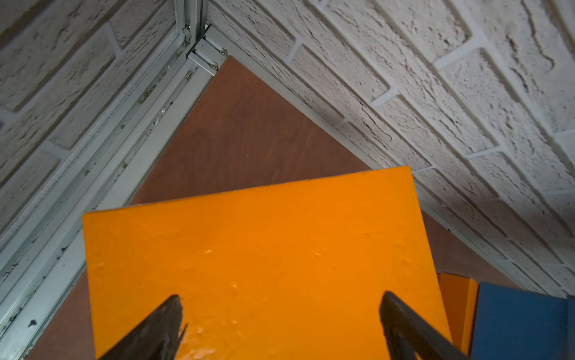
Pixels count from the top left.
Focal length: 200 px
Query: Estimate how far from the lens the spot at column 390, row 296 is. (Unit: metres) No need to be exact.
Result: 0.09
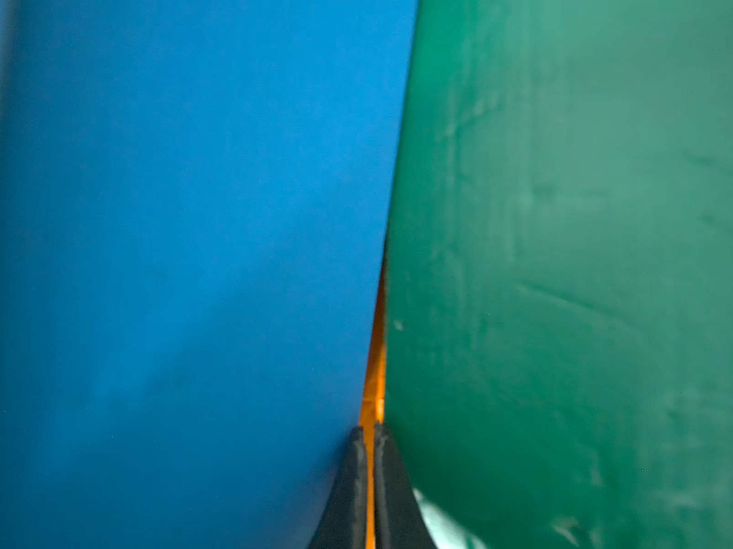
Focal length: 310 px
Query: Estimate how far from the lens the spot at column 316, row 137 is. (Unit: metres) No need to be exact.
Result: 0.07
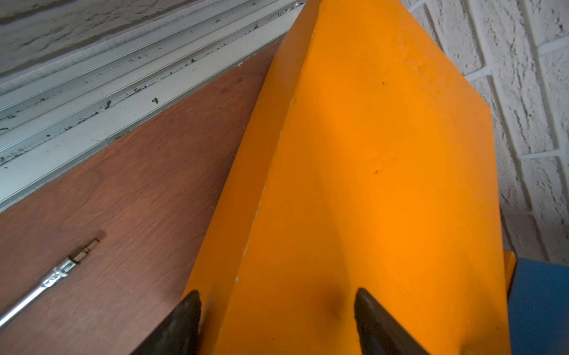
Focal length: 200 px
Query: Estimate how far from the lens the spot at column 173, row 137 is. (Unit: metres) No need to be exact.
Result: 0.21
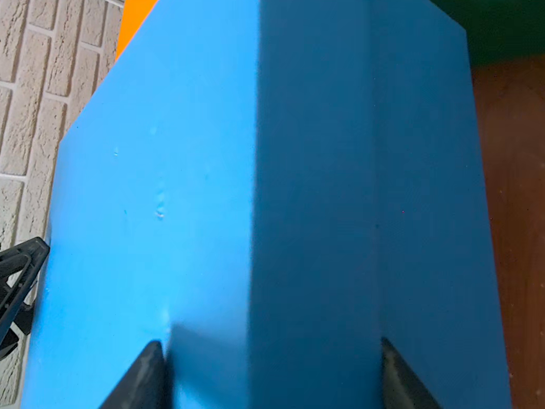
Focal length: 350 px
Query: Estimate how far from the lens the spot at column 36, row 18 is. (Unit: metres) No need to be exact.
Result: 0.66
